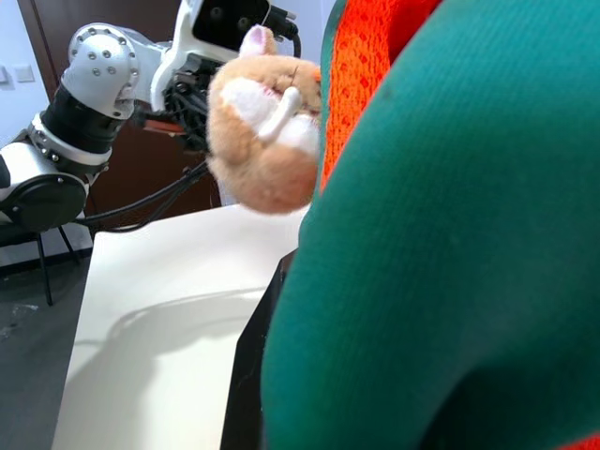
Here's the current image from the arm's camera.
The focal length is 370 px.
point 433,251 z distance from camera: 64 mm
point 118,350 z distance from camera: 375 mm
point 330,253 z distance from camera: 69 mm
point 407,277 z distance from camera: 64 mm
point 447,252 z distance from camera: 64 mm
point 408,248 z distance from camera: 64 mm
